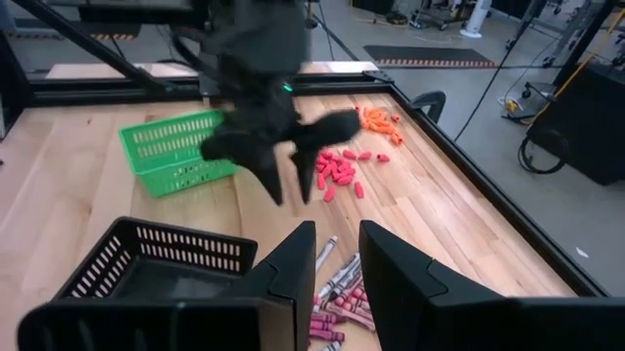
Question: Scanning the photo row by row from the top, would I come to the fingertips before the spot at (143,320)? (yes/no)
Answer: Yes

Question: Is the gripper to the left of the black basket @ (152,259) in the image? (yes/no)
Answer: No

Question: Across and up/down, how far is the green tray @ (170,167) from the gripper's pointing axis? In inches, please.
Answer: Left: 7.6 in and down: 2.9 in

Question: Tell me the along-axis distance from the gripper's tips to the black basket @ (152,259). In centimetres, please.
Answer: About 20.7 cm

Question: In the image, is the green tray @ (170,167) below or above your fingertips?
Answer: Above

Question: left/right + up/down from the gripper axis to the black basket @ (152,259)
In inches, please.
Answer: Left: 7.6 in and down: 6.2 in

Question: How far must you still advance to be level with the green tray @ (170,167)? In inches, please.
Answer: About 11.3 in

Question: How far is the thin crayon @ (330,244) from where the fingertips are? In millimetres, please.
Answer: About 301 mm

